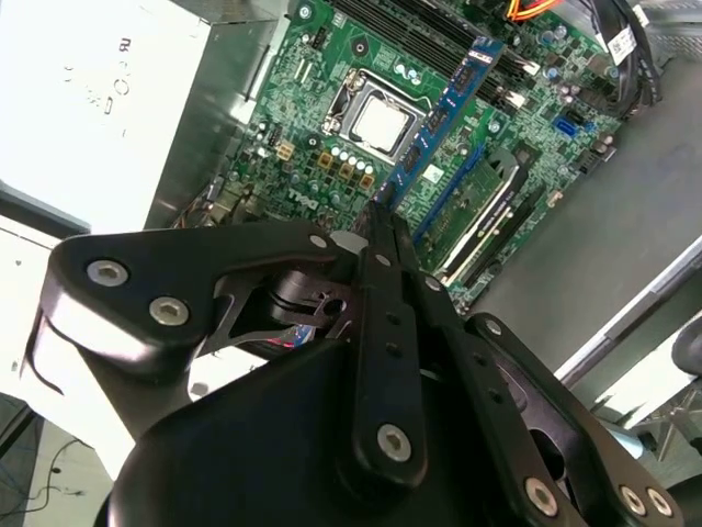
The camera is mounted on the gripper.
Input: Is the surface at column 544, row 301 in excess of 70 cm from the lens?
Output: no
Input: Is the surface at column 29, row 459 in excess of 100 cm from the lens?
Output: yes
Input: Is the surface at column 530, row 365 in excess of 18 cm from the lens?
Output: no
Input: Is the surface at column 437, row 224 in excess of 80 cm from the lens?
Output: no
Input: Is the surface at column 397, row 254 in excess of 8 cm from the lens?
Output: yes
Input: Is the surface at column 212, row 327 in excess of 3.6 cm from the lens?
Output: yes
